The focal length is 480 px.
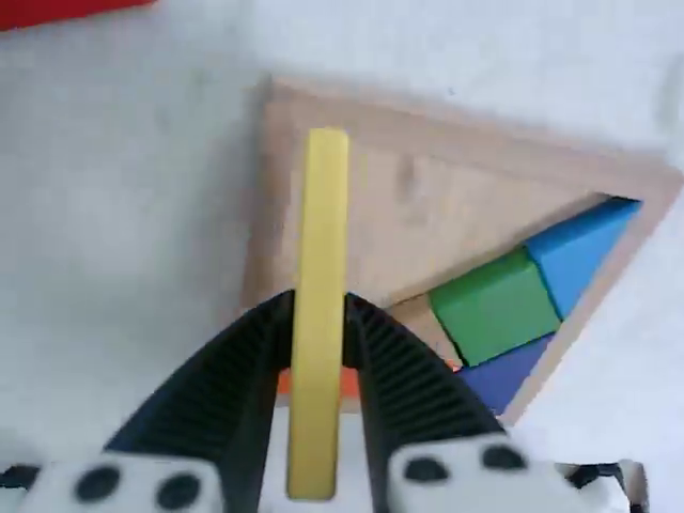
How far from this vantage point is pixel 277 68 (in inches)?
4.70

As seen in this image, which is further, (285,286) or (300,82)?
(285,286)

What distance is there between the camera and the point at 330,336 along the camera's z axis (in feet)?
0.336

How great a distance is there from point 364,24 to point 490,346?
11.2cm

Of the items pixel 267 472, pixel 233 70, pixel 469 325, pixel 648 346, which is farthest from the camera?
pixel 267 472

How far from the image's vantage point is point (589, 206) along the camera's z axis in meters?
0.146

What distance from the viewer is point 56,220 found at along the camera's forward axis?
13.7 cm

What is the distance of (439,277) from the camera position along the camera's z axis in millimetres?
158

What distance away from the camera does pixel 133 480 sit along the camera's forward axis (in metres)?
0.074

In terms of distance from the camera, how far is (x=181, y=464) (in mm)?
77

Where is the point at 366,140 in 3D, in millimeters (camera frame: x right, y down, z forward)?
(3, -31, 127)

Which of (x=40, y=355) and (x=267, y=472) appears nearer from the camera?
(x=40, y=355)

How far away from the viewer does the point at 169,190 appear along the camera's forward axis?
135 millimetres

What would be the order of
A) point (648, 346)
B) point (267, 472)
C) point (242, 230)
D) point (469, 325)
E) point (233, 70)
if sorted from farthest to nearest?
1. point (267, 472)
2. point (648, 346)
3. point (469, 325)
4. point (242, 230)
5. point (233, 70)

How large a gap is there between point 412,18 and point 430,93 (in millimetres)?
19

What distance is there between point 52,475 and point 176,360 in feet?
0.325

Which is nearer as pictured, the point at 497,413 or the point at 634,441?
the point at 497,413

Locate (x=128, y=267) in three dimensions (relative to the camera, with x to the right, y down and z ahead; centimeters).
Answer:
(-6.9, 0.3, 14.8)

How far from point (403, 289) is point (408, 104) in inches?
2.39

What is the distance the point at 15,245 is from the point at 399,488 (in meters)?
0.130

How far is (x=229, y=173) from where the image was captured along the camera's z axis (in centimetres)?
13.2

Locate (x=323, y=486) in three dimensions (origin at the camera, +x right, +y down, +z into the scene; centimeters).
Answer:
(-0.6, 4.7, 9.9)

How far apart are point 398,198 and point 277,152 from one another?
3.7cm
